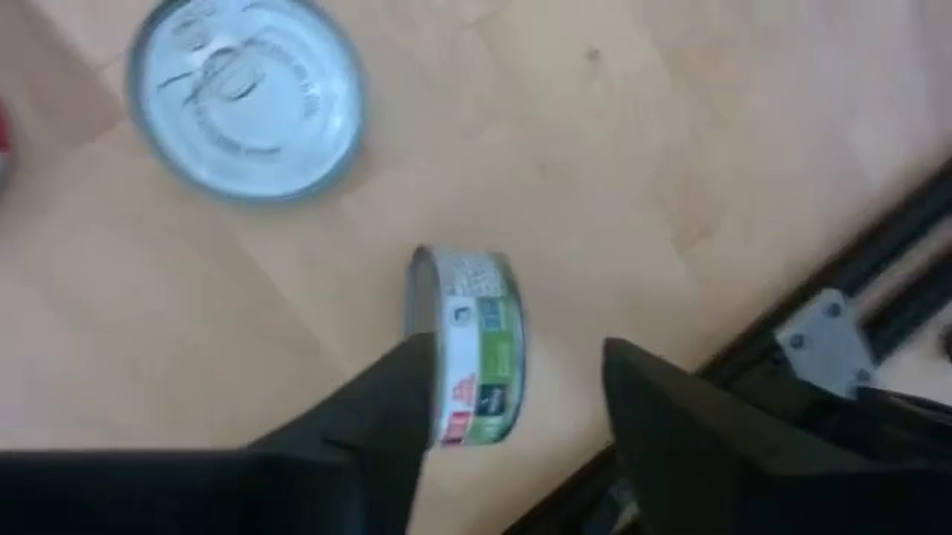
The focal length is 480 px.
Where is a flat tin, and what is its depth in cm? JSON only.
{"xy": [244, 97], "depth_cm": 18.6}
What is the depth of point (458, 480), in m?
0.26
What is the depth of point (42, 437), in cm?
21.0
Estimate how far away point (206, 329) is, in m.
0.22
